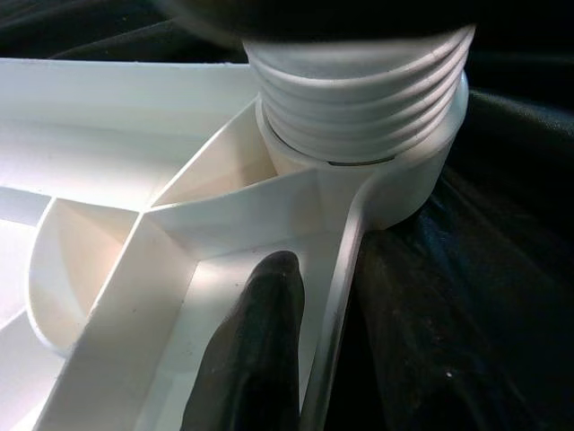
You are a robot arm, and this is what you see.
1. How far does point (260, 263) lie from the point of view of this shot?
8.7 cm
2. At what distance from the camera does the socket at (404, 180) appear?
9.6 cm
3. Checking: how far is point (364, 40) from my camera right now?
7.3 cm
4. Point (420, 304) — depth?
6.4 cm
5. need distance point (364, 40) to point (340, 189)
4.2 cm
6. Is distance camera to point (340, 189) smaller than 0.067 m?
No
